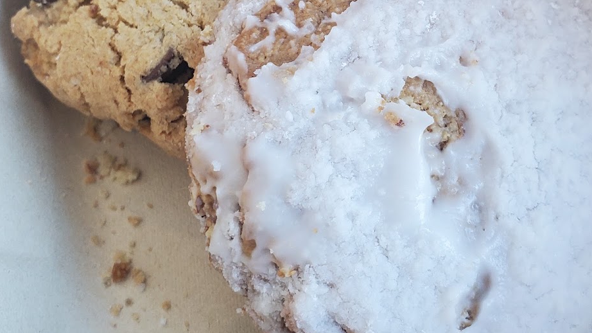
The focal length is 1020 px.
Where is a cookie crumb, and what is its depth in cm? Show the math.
Pixel: (110, 170)
Edges: (83, 167), (140, 173)
Size in the image = √((140 - 83)² + (173 - 167)²) = 57 px
True size ≈ 1.1 cm
Distance = focal length × true size / size in the image = 1020 × 1.1 / 57 = 19.7 cm
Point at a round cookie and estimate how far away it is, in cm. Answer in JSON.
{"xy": [429, 156], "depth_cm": 15.6}
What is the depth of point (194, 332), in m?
0.181
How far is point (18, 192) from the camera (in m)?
0.180
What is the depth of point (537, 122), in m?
0.161
